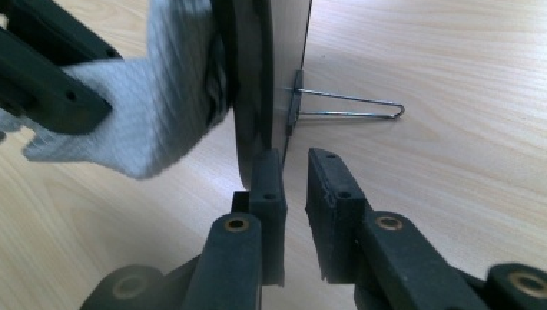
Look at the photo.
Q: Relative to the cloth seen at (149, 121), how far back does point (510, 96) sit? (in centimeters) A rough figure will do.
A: 12
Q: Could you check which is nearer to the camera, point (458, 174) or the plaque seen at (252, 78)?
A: plaque seen at (252, 78)
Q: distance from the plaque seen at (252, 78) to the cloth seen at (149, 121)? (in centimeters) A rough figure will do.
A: 3
